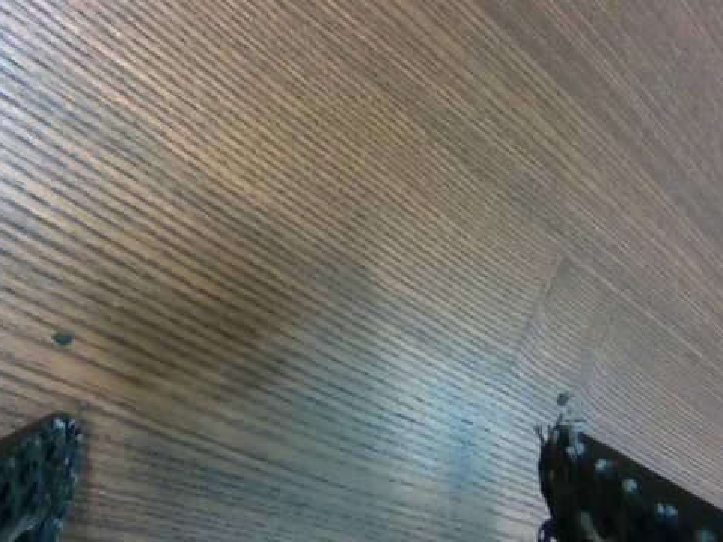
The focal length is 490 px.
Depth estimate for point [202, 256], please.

10.8 centimeters.

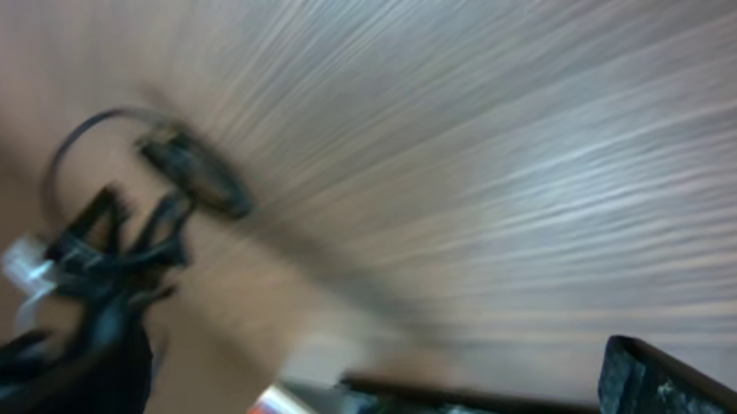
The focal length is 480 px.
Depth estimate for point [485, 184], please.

24.5 centimeters.

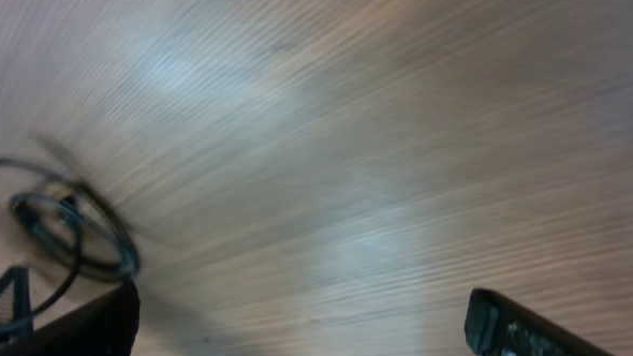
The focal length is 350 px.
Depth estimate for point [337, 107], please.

17.3 centimeters.

